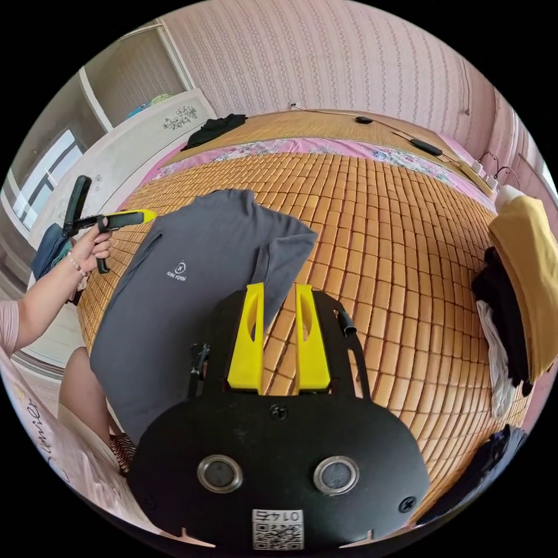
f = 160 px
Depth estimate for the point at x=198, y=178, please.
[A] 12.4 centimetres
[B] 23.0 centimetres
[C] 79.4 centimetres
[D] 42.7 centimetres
[D] 42.7 centimetres
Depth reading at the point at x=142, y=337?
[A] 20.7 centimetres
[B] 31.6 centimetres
[A] 20.7 centimetres
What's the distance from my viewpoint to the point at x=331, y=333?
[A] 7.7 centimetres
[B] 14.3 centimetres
[A] 7.7 centimetres
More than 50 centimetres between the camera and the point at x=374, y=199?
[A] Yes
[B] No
[B] No
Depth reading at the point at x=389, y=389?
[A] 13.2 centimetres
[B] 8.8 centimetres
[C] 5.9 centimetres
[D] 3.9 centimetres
[A] 13.2 centimetres
